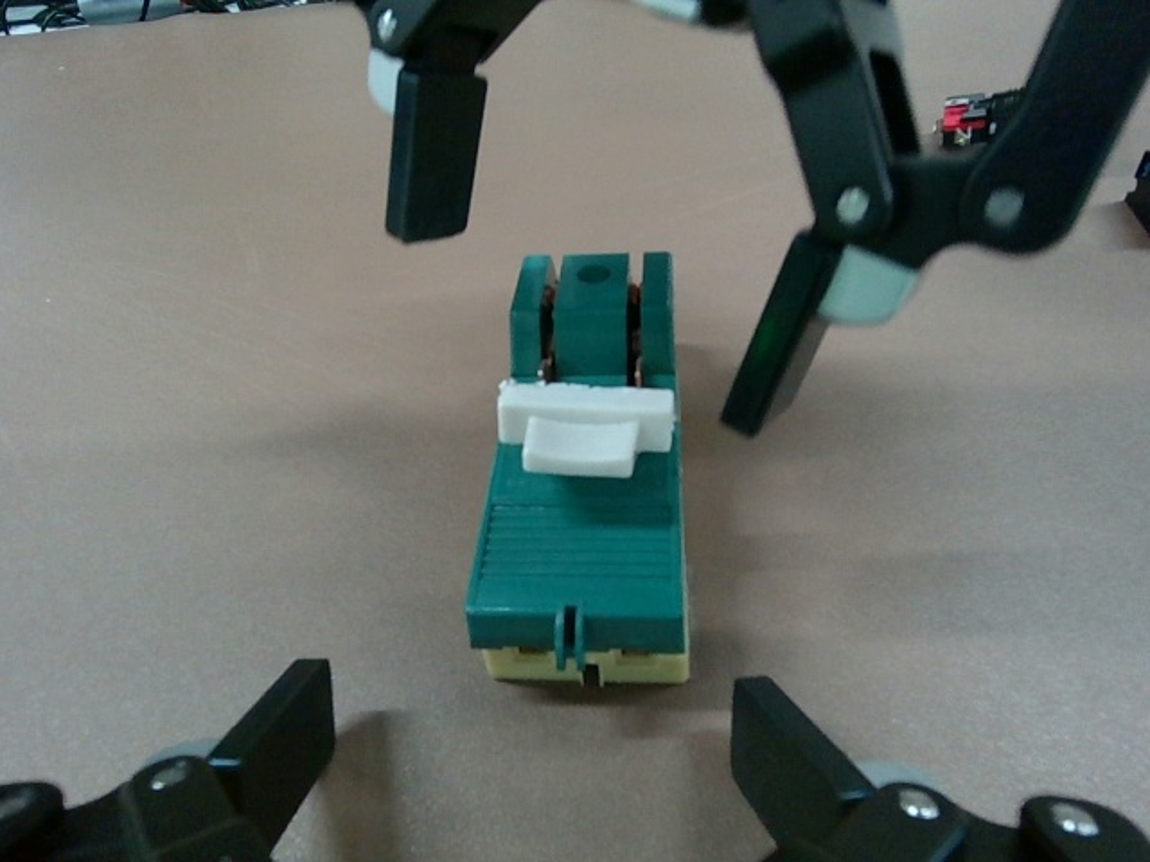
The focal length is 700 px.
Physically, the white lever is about 3.6 cm in length.
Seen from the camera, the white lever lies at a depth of 14.4 cm.
